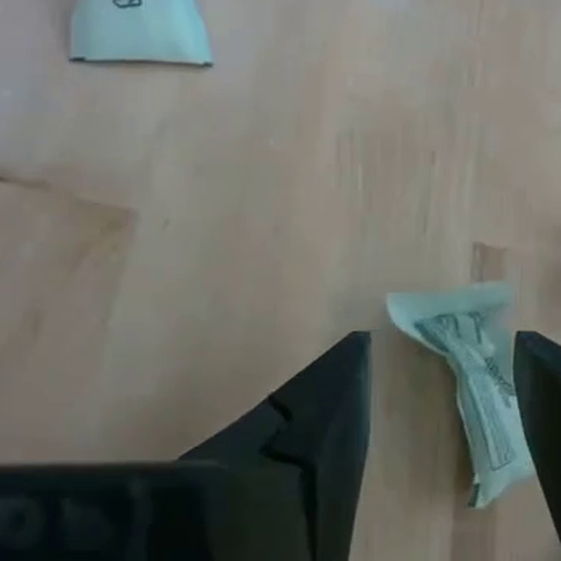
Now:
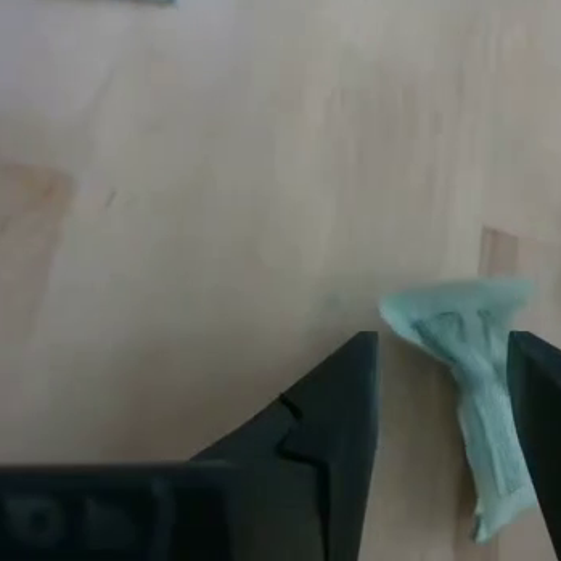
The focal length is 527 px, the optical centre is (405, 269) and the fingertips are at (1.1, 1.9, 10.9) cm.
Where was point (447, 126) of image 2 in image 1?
[438, 155]
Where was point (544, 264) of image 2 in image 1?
[526, 272]
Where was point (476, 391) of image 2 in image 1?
[470, 379]
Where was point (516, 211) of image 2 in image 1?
[502, 227]
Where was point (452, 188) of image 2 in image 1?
[444, 209]
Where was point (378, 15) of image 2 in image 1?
[376, 64]
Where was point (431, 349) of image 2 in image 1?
[432, 344]
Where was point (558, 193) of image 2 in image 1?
[539, 210]
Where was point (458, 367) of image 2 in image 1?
[455, 359]
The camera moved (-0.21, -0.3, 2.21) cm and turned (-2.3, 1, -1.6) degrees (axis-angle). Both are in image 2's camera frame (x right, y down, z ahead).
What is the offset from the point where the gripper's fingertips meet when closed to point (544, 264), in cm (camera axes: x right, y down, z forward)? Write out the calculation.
In image 1: (526, 272)
Lens distortion: small
Without the rotation = (526, 272) rotated by (2.3, -1, 1.6) degrees = (517, 254)
Parallax in x = 517 − 544 = -27 px
Pixels from centre = 517 − 405 = 112 px
Depth = (focal length × move right − pixels from centre × move ahead) / parallax = (527 × (-0.21) − 112 × 2.21) / (-27) = (-110.67 − 247.52) / (-27) = -358.19 / (-27) = 13.3 cm
Right of the camera = (x − centre x) × depth / focal length = (544 − 405) × 13.3 / 527 = 3.5 cm
Down from the camera = (y − centre y) × depth / focal length = (264 − 269) × 13.3 / 527 = -0.1 cm
Offset = (right, down, depth) − fingertips = (3.5, -0.1, 13.3) − (1.1, 1.9, 10.9) = (2.4, -2.0, 2.4) cm
Between the fingers? no
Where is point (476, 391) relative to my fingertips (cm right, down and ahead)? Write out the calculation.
In image 1: (470, 379)
Lens distortion: small
Without the rotation = (470, 379) rotated by (2.3, -1, 1.6) degrees = (457, 359)
Parallax in y = 359 − 391 = -32 px
Pixels from centre = 359 − 269 = 90 px
Depth = (focal length × move down − pixels from centre × move ahead) / parallax = (527 × (-0.3) − 90 × 2.21) / (-32) = (-158.1 − 198.9) / (-32) = -357 / (-32) = 11.2 cm
Right of the camera = (x − centre x) × depth / focal length = (476 − 405) × 11.2 / 527 = 1.5 cm
Down from the camera = (y − centre y) × depth / focal length = (391 − 269) × 11.2 / 527 = 2.6 cm
Offset = (right, down, depth) − fingertips = (1.5, 2.6, 11.2) − (1.1, 1.9, 10.9) = (0.4, 0.7, 0.3) cm
Between the fingers? yes
